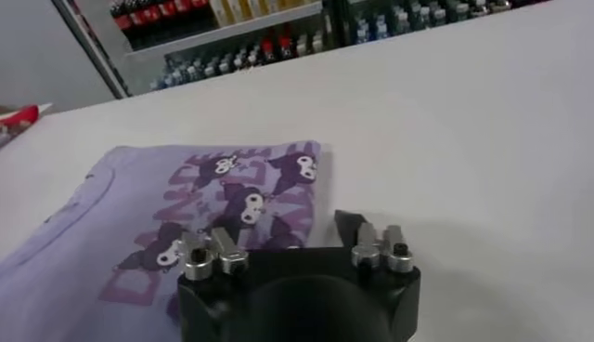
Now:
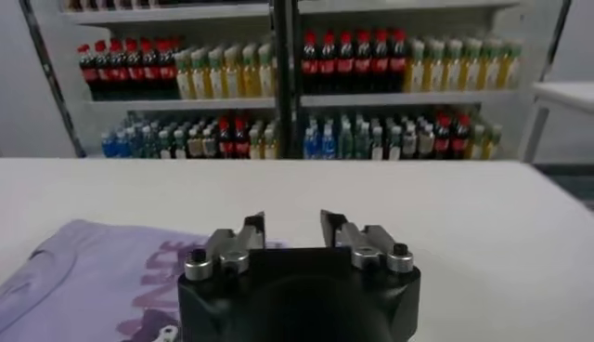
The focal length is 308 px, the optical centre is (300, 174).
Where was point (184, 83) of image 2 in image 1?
[218, 7]
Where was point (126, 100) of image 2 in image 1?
[164, 42]
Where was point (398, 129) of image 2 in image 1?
[465, 6]
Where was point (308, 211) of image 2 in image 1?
[448, 74]
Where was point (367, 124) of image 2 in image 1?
[426, 9]
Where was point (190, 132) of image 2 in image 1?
[235, 62]
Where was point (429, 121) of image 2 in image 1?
out of view
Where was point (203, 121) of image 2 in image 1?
[244, 49]
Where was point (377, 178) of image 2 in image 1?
[511, 29]
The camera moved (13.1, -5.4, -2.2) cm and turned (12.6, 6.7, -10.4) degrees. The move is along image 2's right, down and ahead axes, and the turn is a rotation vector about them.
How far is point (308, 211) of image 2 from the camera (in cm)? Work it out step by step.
In image 1: (448, 74)
Lens distortion: small
With the camera's turn undone = (448, 74) rotated by (-12.6, -6.7, 10.4) degrees = (410, 170)
Parallax in x = 410 − 308 = 102 px
Pixels from centre = 410 − 300 = 110 px
Depth = (focal length × move right − pixels from centre × move ahead) / parallax = (308 × 13.1 − 110 × (-2.2)) / 102 = (4034.8 − (-242)) / 102 = 4276.8 / 102 = 41.9 cm
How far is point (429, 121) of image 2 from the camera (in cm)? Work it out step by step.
In image 1: out of view, so can't triangulate
Depth by eye ≈ 140.5 cm
